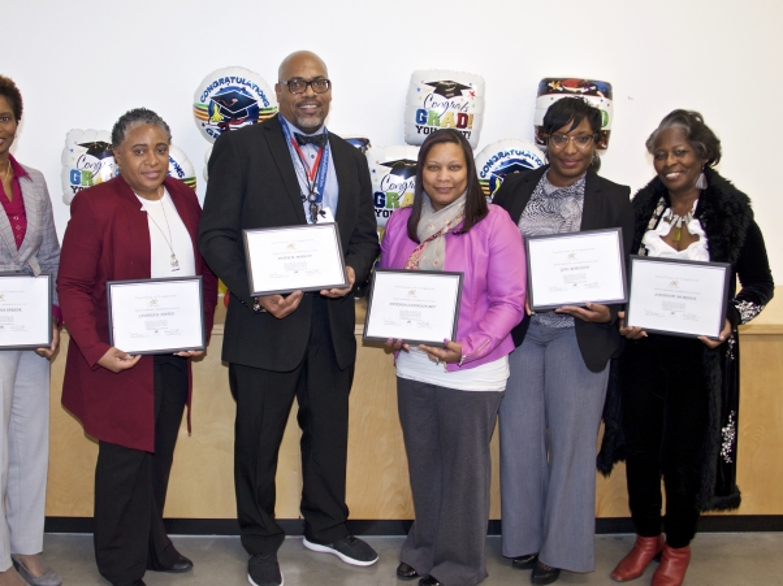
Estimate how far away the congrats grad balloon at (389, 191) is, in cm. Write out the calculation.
Opposite edges: (370, 148), (383, 227)
Actual size ≈ 33.5 cm
Apparent size = √((383 − 370)² + (227 − 148)²) = 80 px
Focal length ≈ 740 px
Depth = focal length × actual size ÷ apparent size = 740 × 33.5 ÷ 80 = 309.9 cm
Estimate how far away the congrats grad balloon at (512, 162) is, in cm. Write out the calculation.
Opposite edges: (483, 191), (542, 151)
Actual size ≈ 30.1 cm
Apparent size = √((542 − 483)² + (191 − 151)²) = 71 px
Depth = focal length × actual size ÷ apparent size = 740 × 30.1 ÷ 71 = 313.7 cm
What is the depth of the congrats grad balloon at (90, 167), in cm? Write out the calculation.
Opposite edges: (70, 129), (69, 204)
Actual size ≈ 31.5 cm
Apparent size = √((70 − 69)² + (204 − 129)²) = 75 px
Depth = focal length × actual size ÷ apparent size = 740 × 31.5 ÷ 75 = 310.8 cm
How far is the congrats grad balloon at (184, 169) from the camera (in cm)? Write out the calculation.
Opposite edges: (171, 143), (195, 188)
Actual size ≈ 21.8 cm
Apparent size = √((195 − 171)² + (188 − 143)²) = 51 px
Depth = focal length × actual size ÷ apparent size = 740 × 21.8 ÷ 51 = 316.3 cm
